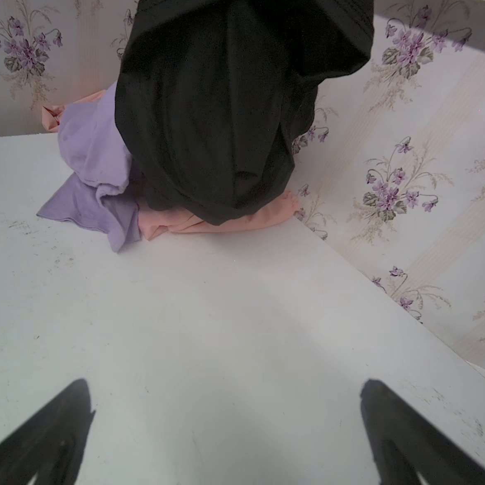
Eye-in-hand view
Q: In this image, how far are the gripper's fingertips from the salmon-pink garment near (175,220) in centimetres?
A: 34.6
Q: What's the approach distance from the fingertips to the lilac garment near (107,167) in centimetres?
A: 29.5
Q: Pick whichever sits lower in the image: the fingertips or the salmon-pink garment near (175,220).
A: the fingertips
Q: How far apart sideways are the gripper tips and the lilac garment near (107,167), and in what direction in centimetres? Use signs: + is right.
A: -14.5
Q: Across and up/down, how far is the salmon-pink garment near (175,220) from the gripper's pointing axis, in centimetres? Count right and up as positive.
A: (-6.9, -8.6)
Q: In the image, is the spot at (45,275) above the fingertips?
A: yes
